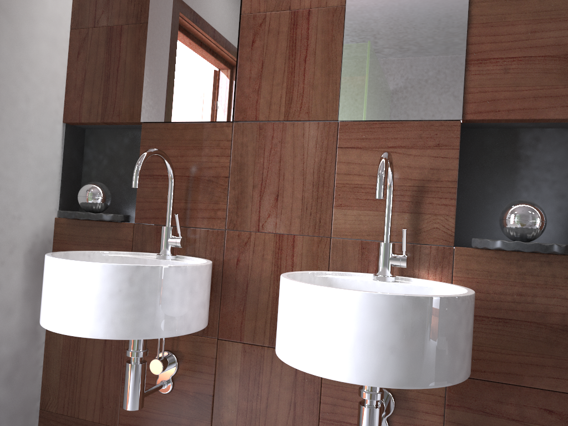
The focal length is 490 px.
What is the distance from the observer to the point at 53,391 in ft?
5.28

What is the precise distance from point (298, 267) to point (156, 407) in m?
0.62

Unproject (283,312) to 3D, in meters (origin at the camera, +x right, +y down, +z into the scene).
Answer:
(0.00, 0.20, 1.02)

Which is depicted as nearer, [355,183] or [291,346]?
[291,346]

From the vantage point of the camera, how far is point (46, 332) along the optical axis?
1.63 meters

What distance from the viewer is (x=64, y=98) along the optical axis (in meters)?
1.65

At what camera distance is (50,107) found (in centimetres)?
160

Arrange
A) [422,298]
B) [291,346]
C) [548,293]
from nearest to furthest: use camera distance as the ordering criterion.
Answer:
1. [422,298]
2. [291,346]
3. [548,293]

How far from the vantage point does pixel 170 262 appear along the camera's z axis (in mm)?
1397

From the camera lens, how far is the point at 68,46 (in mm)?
1657

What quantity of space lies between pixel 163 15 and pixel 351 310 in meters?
1.14

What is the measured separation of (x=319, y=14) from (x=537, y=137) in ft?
2.20

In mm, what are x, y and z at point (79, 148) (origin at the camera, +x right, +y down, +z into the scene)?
(-722, -226, 1736)

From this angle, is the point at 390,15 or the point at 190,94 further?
the point at 190,94

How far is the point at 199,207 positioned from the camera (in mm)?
1466

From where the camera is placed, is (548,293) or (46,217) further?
(46,217)

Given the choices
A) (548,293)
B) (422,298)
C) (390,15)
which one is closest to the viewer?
(422,298)

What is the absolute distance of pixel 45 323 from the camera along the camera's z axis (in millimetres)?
1139

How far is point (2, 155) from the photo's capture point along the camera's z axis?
1.44m

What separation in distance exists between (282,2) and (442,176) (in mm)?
673

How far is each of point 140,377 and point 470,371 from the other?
0.83 meters

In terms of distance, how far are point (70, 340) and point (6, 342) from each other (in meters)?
0.18

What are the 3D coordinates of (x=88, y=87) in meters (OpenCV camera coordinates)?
(-0.64, -0.41, 1.62)
